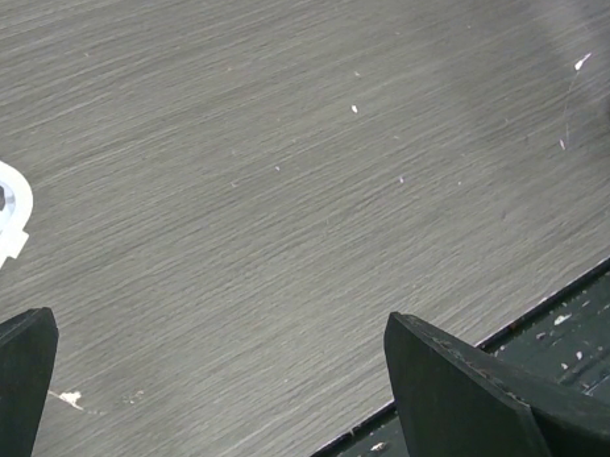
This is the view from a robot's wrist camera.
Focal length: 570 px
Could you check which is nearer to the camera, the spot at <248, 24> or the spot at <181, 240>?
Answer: spot at <181, 240>
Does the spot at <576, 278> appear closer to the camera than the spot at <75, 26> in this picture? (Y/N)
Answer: N.
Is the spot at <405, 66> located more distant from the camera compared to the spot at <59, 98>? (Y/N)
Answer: Y.
